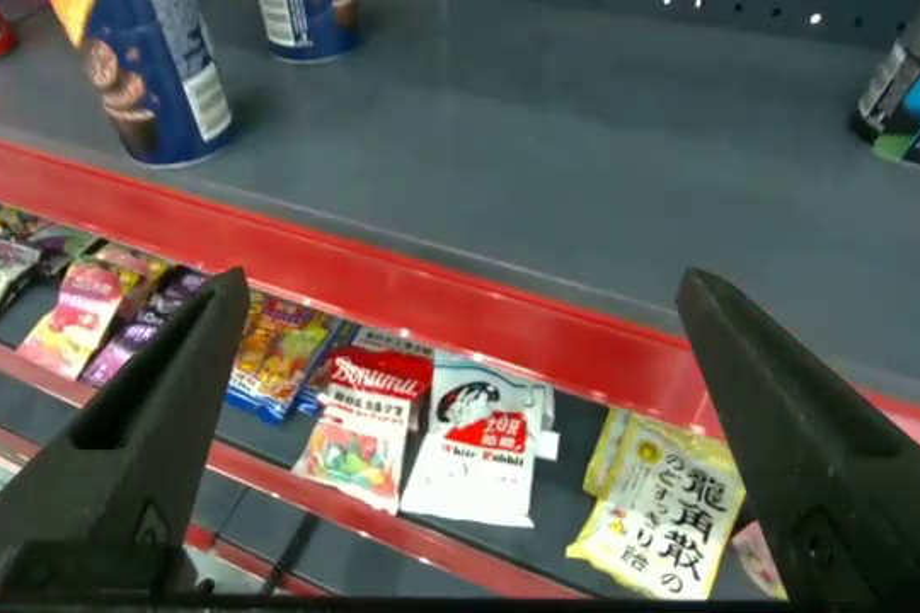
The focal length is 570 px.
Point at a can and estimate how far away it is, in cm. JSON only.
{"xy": [140, 40], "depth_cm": 25.9}
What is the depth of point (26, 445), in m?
1.116
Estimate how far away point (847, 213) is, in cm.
28.3
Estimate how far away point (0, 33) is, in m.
0.410
